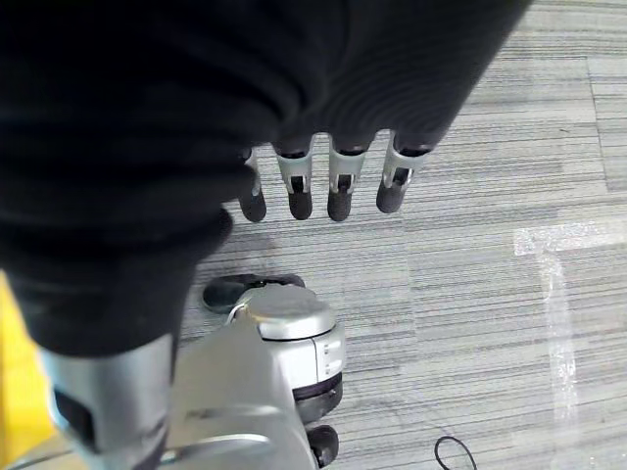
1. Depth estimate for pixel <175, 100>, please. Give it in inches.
2.0
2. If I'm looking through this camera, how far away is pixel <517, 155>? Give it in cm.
65.2
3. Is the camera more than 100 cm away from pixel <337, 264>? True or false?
false
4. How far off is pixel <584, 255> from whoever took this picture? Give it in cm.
64.6
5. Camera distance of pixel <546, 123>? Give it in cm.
66.3
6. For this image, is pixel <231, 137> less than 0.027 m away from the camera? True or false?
false
